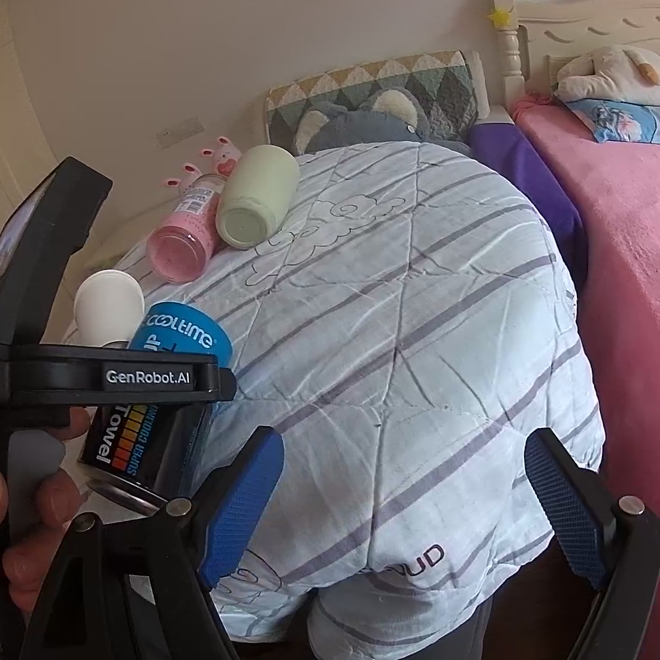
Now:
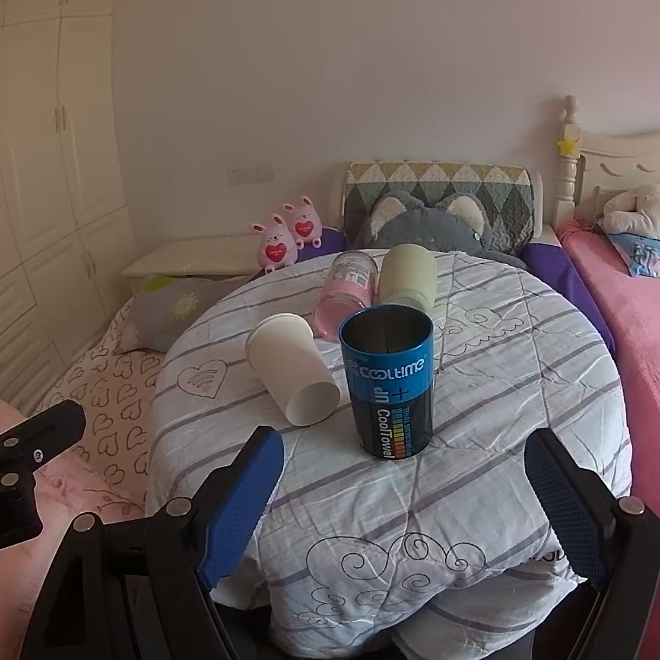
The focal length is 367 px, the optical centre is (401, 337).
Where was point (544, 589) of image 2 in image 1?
[418, 605]
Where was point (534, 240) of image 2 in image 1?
[480, 121]
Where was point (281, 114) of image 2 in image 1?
[191, 66]
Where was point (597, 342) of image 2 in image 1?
[515, 207]
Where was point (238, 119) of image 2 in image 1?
[153, 84]
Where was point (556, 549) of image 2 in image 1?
[401, 562]
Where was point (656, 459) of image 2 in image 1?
[648, 361]
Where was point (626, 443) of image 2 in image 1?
[569, 354]
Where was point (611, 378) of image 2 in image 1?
[529, 255]
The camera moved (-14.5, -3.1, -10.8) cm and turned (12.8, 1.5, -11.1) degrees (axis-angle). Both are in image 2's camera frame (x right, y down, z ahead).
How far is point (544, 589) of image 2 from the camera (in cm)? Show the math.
In image 1: (418, 605)
Lens distortion: too large to triangulate
Depth by eye ≈ 23.3 cm
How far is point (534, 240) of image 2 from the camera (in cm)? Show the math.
In image 1: (480, 121)
Lens distortion: too large to triangulate
Depth by eye ≈ 115.0 cm
